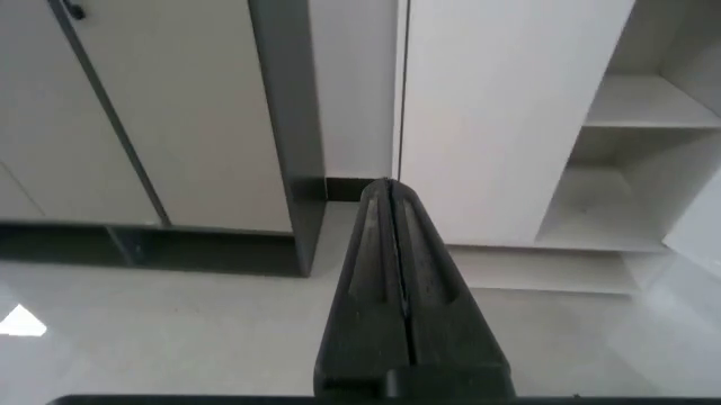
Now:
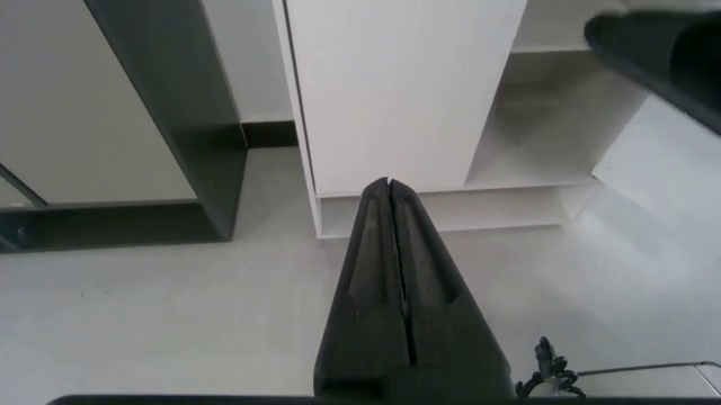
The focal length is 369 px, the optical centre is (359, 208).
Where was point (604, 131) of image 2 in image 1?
[674, 201]
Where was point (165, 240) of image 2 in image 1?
[252, 270]
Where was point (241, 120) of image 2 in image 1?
[326, 175]
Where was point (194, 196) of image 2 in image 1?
[290, 229]
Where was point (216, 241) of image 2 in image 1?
[297, 276]
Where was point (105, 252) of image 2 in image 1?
[199, 275]
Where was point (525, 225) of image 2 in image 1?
[594, 291]
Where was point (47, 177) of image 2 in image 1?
[180, 200]
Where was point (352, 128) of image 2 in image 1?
[438, 178]
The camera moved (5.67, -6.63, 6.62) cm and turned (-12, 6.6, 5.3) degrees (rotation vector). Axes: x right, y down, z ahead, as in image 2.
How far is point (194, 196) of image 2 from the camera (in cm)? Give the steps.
Same point in image 1: (290, 229)
Lens distortion: small
Without the rotation = (290, 229) rotated by (12, -6.6, -5.3) degrees = (243, 159)
Shift in x = 243 - 194 = 49 px
Pixels from centre = 243 - 359 = -116 px
Depth = (focal length · move right - pixels from centre · move ahead) / shift = (369 · 5.67 - (-116) · 6.62) / 49 = (2092.23 - (-767.92)) / 49 = 2860.15 / 49 = 58.4 cm
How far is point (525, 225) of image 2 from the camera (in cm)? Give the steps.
Same point in image 1: (594, 291)
Lens distortion: small
Without the rotation = (594, 291) rotated by (12, -6.6, -5.3) degrees = (537, 191)
Shift in y = 191 - 225 = -34 px
Pixels from centre = 191 - 208 = -17 px
Depth = (focal length · move down - pixels from centre · move ahead) / shift = (369 · (-6.63) - (-17) · 6.62) / (-34) = (-2446.47 - (-112.54)) / (-34) = -2333.93 / (-34) = 68.6 cm
